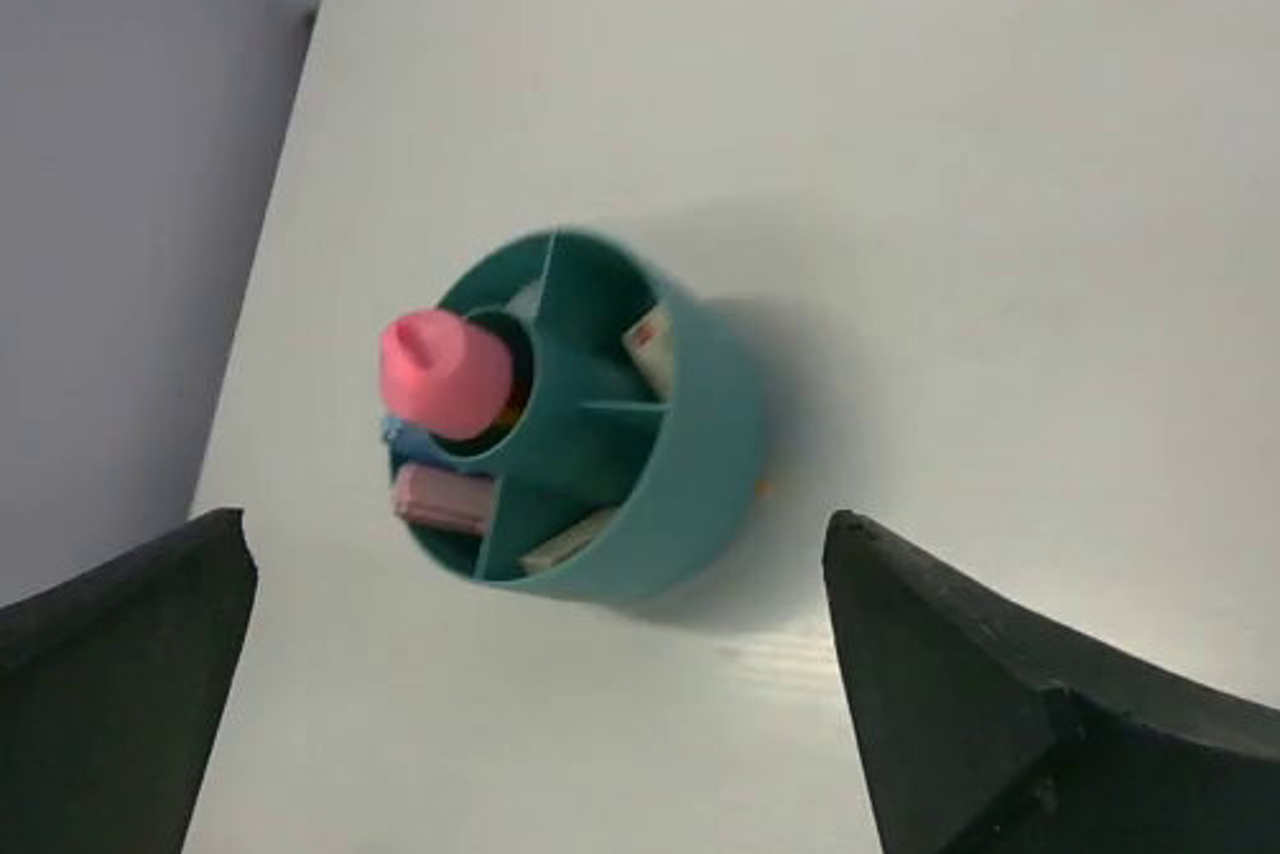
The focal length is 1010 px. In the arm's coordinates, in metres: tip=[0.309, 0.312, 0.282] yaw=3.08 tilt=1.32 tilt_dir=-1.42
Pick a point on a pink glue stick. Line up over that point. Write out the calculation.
Pink glue stick: pixel (444, 368)
Going straight down, the gripper lands at: (1056, 688)
Error right in the picture: about -0.142 m
Error up in the picture: about 0.103 m
Picture right, in the arm's axes = (cos(yaw), sin(yaw)) = (cos(3.08), sin(3.08)) = (-0.998, 0.062)
Picture up, in the arm's axes = (-sin(yaw), cos(yaw)) = (-0.062, -0.998)
Move = error right * picture right + error up * picture up = -0.142 * (-0.998, 0.062) + 0.103 * (-0.062, -0.998) = (0.135, -0.112) m
New position = tip + move = (0.309, 0.312) + (0.135, -0.112) = (0.444, 0.200) m
Distance to move = sqrt(0.135^2 + (-0.112)^2) = 0.175 m
Lined up before the move (within 0.02 m)? 0.175 >= 0.02, so no
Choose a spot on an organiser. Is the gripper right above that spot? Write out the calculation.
Organiser: pixel (592, 444)
Going straight down, the gripper lands at: (1056, 688)
Error right in the picture: about -0.134 m
Error up in the picture: about 0.093 m
Picture right, in the arm's axes = (cos(yaw), sin(yaw)) = (cos(3.08), sin(3.08)) = (-0.998, 0.062)
Picture up, in the arm's axes = (-sin(yaw), cos(yaw)) = (-0.062, -0.998)
Move = error right * picture right + error up * picture up = -0.134 * (-0.998, 0.062) + 0.093 * (-0.062, -0.998) = (0.128, -0.101) m
New position = tip + move = (0.309, 0.312) + (0.128, -0.101) = (0.437, 0.211) m
Distance to move = sqrt(0.128^2 + (-0.101)^2) = 0.163 m
Lined up (within 0.02 m)? 0.163 >= 0.02, so no
